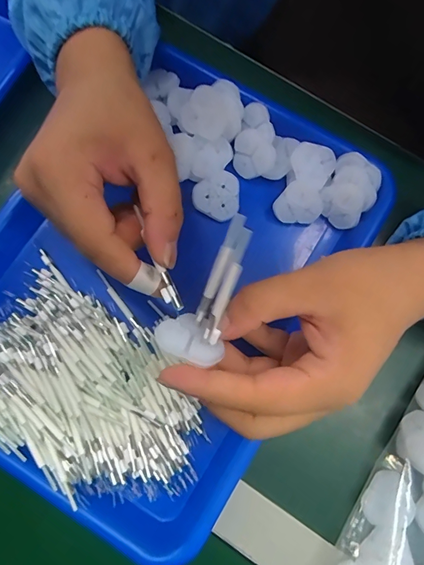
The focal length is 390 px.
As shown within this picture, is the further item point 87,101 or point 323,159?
point 323,159

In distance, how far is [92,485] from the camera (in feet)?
0.85

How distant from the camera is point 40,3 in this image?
24.3cm

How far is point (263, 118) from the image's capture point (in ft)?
1.00

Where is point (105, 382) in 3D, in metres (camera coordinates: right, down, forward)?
(-0.074, 0.069, 0.273)

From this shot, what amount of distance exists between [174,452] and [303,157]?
0.23 m

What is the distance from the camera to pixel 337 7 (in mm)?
330

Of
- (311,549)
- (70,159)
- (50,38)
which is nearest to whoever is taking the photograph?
(70,159)

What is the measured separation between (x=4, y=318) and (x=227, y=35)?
31.8 cm

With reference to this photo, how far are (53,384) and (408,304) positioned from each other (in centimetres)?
22.9

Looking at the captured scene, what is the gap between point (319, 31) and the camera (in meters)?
0.35

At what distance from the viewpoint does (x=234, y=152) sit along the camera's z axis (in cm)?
31.7

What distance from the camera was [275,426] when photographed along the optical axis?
0.21 meters

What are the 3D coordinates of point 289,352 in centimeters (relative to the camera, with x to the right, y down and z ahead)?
(4.8, 4.4, 24.5)

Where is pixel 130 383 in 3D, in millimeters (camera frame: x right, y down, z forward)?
(-58, 72, 279)

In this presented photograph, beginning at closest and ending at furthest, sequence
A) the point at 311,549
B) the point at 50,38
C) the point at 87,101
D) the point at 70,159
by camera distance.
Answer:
the point at 70,159, the point at 87,101, the point at 50,38, the point at 311,549

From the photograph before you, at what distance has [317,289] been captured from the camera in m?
0.20

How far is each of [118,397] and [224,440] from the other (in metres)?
0.09

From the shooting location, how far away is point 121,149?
0.701 ft

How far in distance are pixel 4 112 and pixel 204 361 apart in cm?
28.3

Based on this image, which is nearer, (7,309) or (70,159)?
(70,159)

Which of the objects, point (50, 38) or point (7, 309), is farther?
point (7, 309)

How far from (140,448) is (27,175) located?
184 mm
